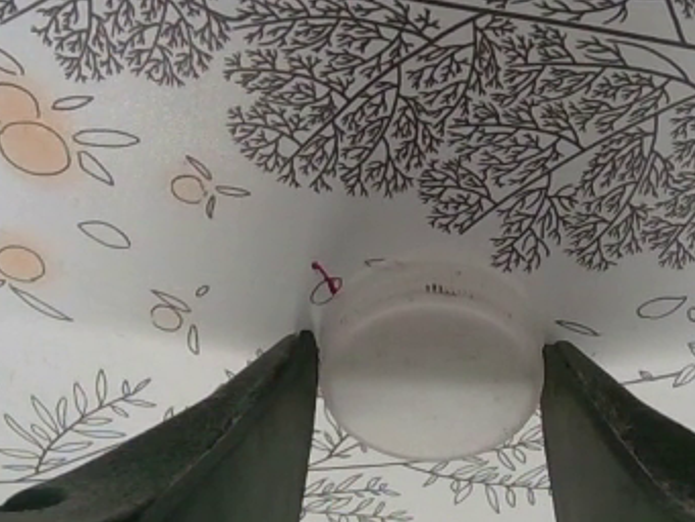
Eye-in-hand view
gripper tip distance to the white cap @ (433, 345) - 0.014 meters
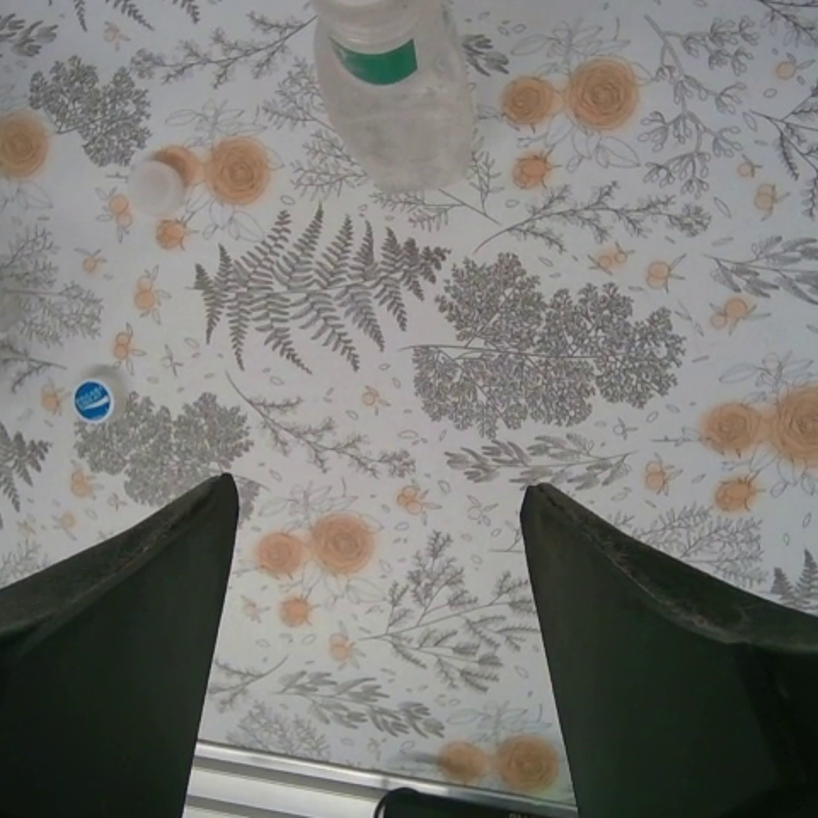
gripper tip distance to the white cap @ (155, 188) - 0.324 meters
